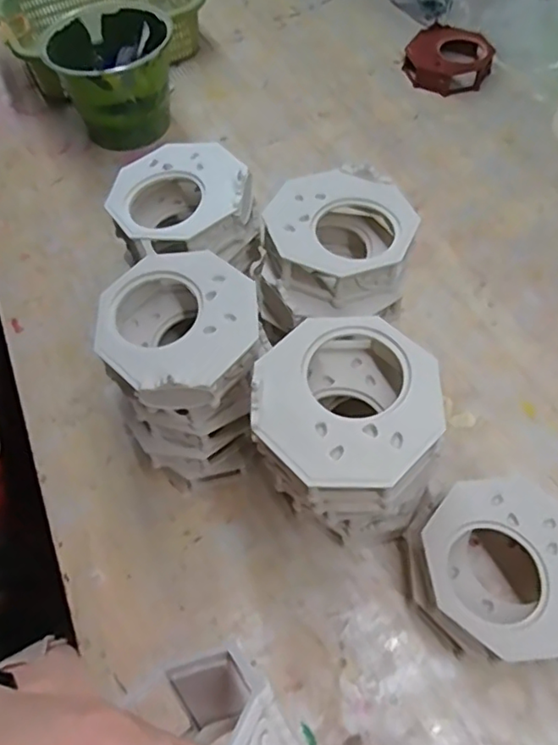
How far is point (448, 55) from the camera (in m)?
0.833
